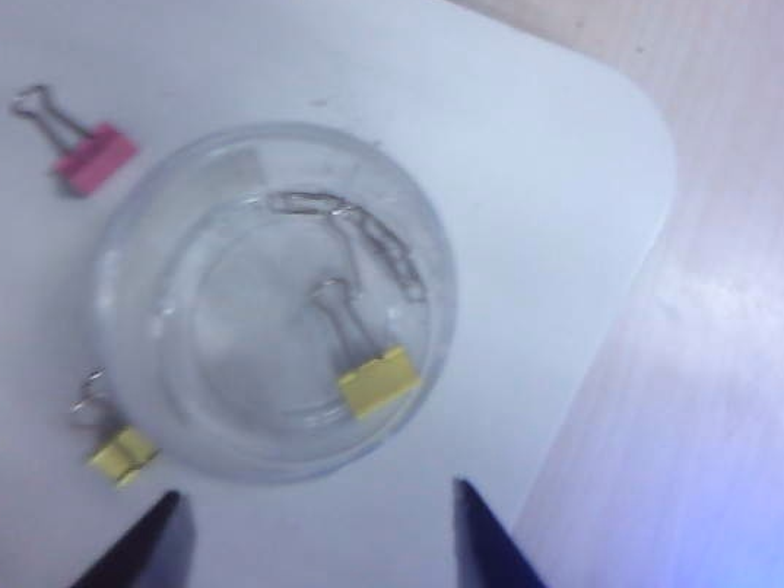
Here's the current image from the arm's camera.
the yellow clip at pixel (377, 380), width
Answer: 0.6 in
Measure the yellow clip at pixel (377, 380) for me, longest side.
A) 1.1 in B) 1.8 in
Answer: A
What distance is the pink clip at pixel (91, 156) from the camera at?
A) 4.5 in B) 9.5 in C) 41.9 in D) 19.9 in
Answer: B
